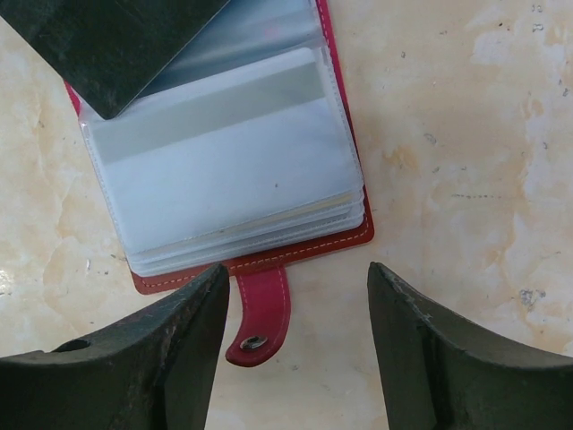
Q1. Which one is closer up, the spot at (386,288) or the spot at (438,328)?
A1. That would be the spot at (438,328).

Q2. what's the gap in depth from the card @ (107,37) to the spot at (22,226)
In centimetres, please.
A2. It's 4 cm farther away.

Q3. Camera-to-spot at (275,286) range, in centimetres?
A3. Somewhere near 17 cm.

Q4. Say the depth of the spot at (309,381). In centimetres, please.
A4. About 18 cm from the camera.

Q5. Find the real distance, not the image one, between the card @ (107,37) and the spot at (275,286). In centimetres, please.
A5. Around 11 cm, point to point.

Q6. Compare the depth of the spot at (293,306) and the spot at (116,69); which is closer to the camera?
A6. Looks like the spot at (116,69).

